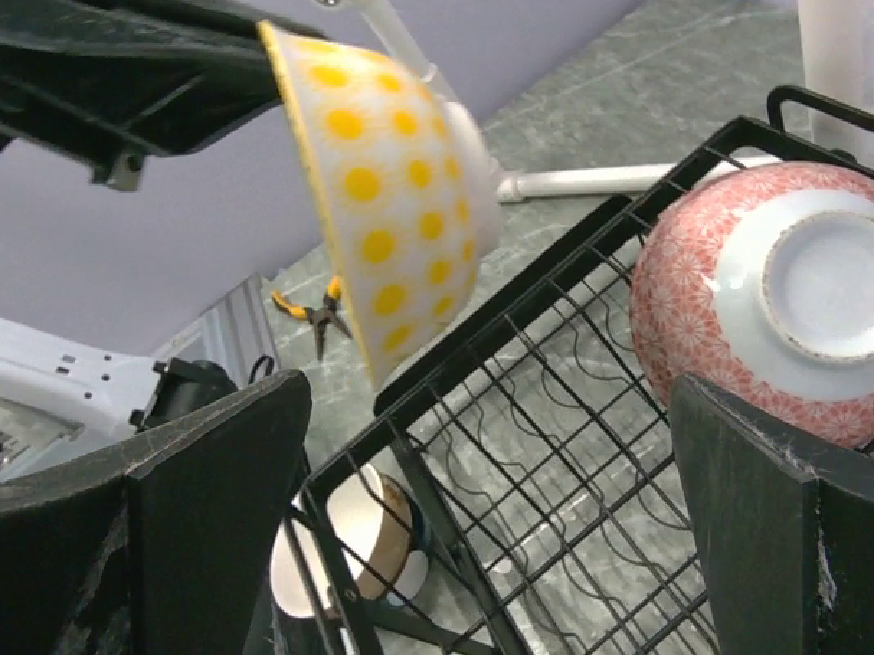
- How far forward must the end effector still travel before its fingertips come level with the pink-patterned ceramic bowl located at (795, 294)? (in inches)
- 1.8 inches
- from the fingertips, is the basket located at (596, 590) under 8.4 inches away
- no
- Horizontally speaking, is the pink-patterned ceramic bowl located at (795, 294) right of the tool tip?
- yes
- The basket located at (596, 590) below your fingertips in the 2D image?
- yes
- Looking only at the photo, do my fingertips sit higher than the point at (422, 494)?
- yes
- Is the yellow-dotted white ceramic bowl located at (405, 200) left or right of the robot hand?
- left
